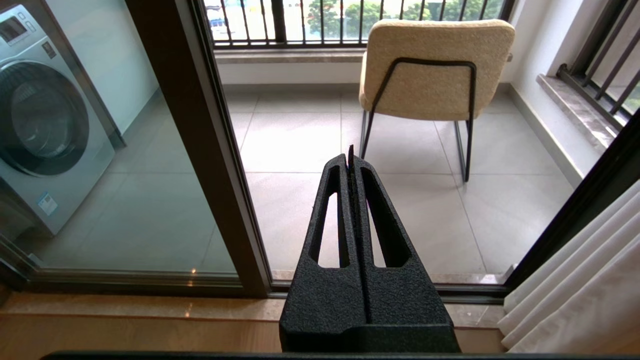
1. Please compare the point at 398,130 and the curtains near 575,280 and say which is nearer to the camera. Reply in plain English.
The curtains near 575,280 is the nearer one.
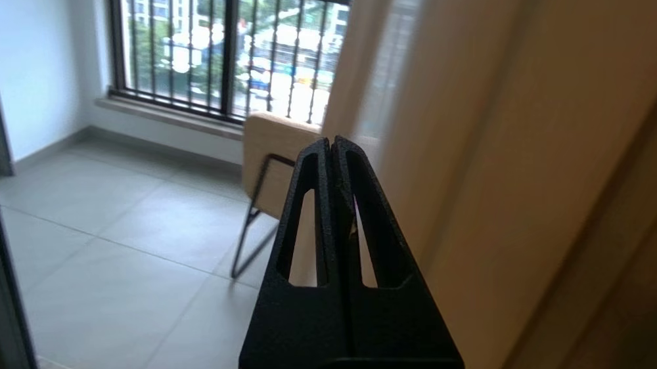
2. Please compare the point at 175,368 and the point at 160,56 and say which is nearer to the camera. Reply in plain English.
The point at 175,368 is the nearer one.
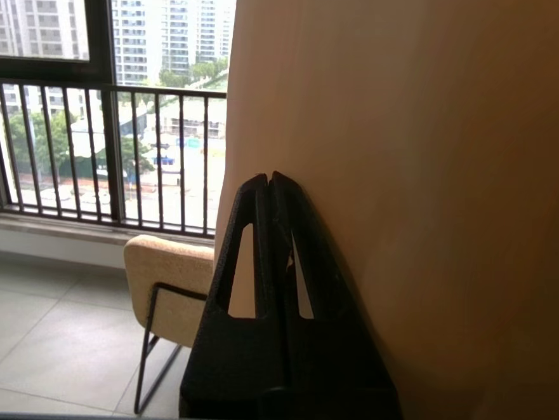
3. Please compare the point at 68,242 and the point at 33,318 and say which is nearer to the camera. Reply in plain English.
The point at 33,318 is the nearer one.
